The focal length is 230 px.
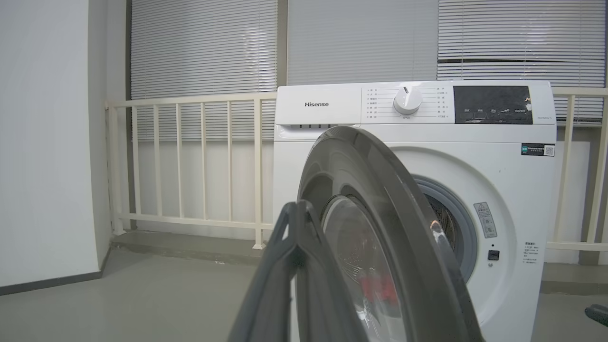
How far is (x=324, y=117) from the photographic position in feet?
1.70

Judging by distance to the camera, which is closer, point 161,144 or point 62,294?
point 62,294

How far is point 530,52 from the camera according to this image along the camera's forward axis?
1.01 metres

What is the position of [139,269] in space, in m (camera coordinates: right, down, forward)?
(-0.872, 0.562, 1.226)

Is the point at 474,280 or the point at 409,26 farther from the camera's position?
the point at 409,26

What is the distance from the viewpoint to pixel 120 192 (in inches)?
56.33

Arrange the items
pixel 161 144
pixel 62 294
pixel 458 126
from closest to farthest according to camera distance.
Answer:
pixel 458 126 → pixel 62 294 → pixel 161 144

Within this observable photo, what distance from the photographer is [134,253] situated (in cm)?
139.3

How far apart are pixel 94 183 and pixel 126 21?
97.3 cm

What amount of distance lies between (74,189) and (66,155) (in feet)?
0.56

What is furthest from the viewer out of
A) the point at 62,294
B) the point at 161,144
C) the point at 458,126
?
the point at 161,144

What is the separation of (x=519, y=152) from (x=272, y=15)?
120.7cm

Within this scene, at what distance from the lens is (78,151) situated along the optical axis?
3.715ft

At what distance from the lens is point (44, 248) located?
1.06m

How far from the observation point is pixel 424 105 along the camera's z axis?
0.48 metres

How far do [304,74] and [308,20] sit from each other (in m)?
0.27

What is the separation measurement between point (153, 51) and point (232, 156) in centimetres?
79.3

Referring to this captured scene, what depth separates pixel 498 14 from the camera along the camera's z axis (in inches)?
40.31

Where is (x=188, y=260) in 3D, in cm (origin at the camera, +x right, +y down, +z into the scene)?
(-65.7, 55.7, 134.3)

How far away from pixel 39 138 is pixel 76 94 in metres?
0.27

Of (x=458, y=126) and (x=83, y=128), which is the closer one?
(x=458, y=126)

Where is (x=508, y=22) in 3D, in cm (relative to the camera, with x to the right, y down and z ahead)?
(94.8, -65.4, 101.8)

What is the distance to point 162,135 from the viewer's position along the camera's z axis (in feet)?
4.40
